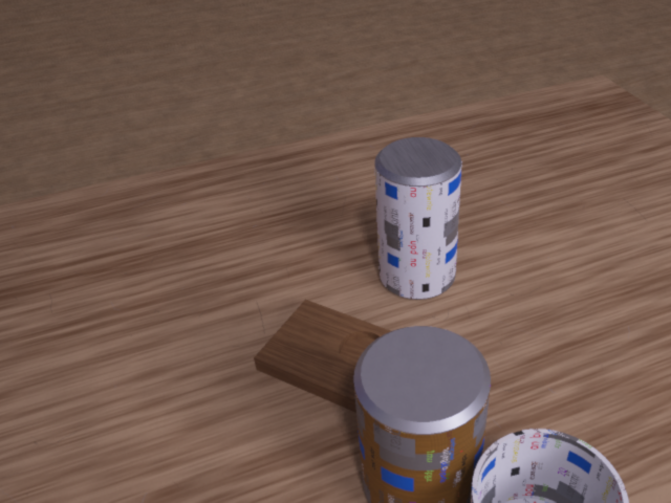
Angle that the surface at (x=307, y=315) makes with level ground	0 deg
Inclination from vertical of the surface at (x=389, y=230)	0 deg
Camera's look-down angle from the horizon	40 deg
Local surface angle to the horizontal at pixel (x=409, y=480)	90 deg
